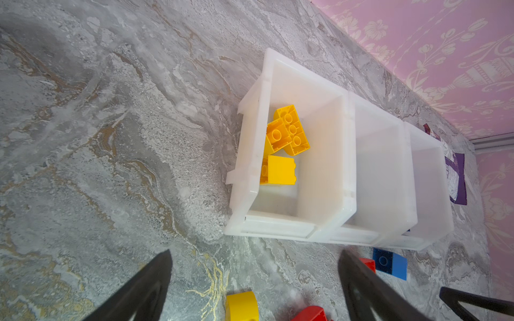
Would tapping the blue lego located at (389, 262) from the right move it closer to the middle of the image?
yes
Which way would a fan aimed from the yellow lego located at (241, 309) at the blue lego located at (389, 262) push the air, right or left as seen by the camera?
right
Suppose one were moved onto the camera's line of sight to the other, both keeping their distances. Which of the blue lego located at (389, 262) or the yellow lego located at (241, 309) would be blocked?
the blue lego
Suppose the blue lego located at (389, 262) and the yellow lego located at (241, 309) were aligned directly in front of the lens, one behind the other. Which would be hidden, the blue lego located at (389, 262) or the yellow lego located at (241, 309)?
the blue lego
